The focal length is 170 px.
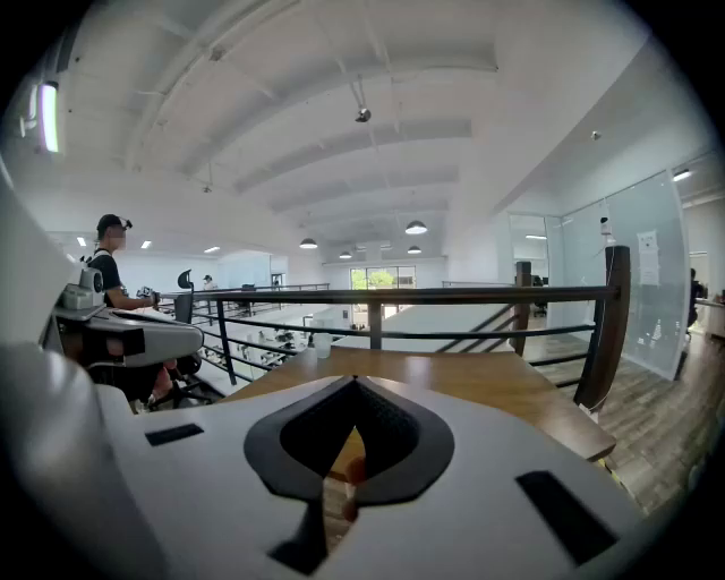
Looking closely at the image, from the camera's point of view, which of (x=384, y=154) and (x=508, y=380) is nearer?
(x=508, y=380)

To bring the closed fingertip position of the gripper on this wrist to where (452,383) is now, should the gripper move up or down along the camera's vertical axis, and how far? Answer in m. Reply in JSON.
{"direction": "down", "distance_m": 0.246}

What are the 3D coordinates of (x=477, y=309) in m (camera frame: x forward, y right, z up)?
(1.998, 1.558, -0.244)

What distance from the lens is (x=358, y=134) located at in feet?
7.75

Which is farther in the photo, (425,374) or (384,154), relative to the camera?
(384,154)

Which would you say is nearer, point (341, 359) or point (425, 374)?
point (425, 374)

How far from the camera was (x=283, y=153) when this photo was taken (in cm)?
253.2

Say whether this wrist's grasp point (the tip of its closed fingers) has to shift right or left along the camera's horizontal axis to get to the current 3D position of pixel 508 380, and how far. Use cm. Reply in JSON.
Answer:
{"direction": "right", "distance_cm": 50.6}

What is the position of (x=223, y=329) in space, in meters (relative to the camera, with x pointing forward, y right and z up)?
(1.331, -1.260, -0.351)

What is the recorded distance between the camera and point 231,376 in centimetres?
134.6

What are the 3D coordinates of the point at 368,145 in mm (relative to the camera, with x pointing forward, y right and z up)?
(2601, 171, 2694)

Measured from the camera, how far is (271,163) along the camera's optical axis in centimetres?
268.3

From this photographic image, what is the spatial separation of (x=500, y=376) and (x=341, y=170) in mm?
4060

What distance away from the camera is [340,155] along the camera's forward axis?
2.81 metres

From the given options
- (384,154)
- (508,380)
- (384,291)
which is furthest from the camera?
(384,154)

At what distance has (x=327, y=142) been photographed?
97.28 inches

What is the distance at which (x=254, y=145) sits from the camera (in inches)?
85.04

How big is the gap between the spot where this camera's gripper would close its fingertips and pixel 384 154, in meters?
3.89

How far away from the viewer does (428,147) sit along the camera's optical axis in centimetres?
259.5

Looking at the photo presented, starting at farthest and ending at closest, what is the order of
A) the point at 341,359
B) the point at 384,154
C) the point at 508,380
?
the point at 384,154, the point at 341,359, the point at 508,380

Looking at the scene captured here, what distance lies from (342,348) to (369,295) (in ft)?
0.99

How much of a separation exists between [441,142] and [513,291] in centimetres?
340.8

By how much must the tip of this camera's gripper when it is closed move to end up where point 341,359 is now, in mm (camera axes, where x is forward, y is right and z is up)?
(602, -70, -242)

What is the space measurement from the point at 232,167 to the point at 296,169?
1.27 meters

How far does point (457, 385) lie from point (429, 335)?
1.203 feet

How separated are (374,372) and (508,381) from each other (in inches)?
18.59

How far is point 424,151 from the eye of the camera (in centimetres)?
268.5
